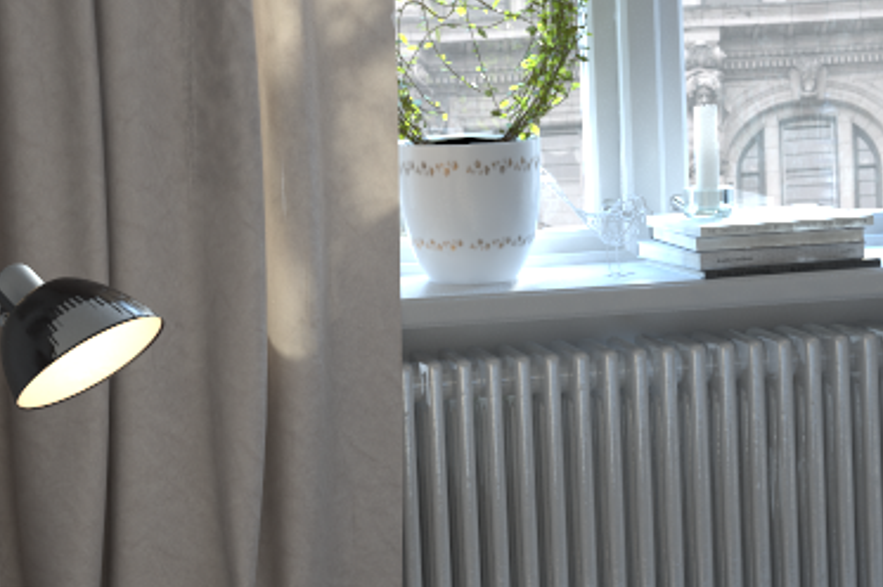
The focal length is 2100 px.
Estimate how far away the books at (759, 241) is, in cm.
314.2
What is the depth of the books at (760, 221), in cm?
314.1
